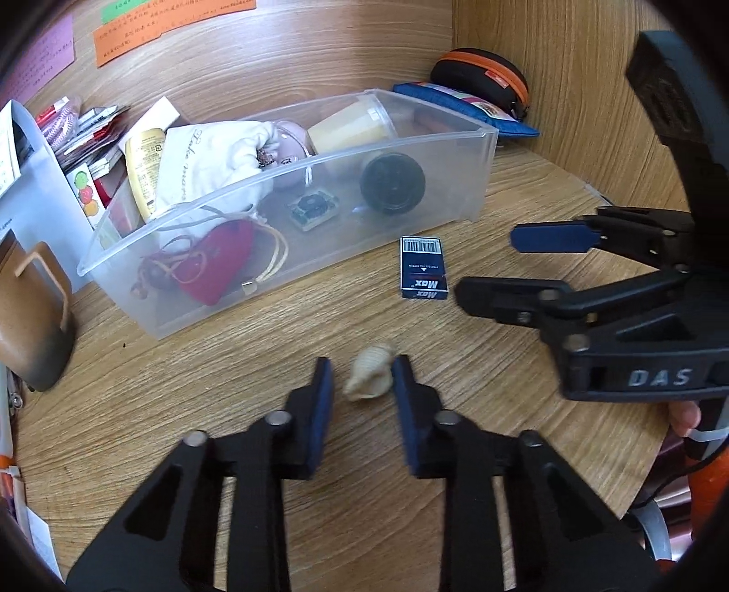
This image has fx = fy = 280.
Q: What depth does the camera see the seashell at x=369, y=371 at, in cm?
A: 11.7 cm
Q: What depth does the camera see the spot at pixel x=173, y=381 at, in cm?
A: 12.6 cm
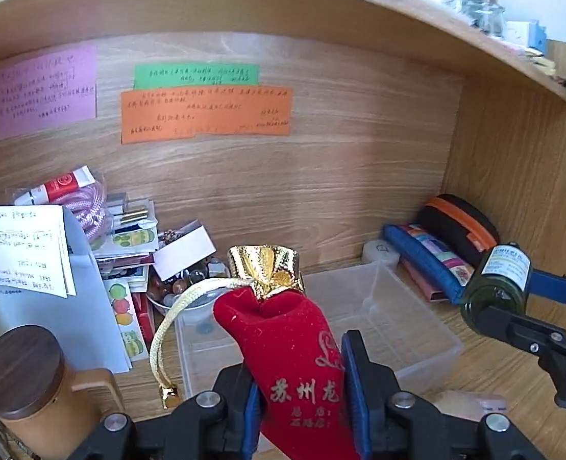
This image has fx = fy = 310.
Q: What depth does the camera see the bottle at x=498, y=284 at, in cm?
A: 13.4 cm
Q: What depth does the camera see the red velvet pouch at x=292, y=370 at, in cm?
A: 8.4 cm
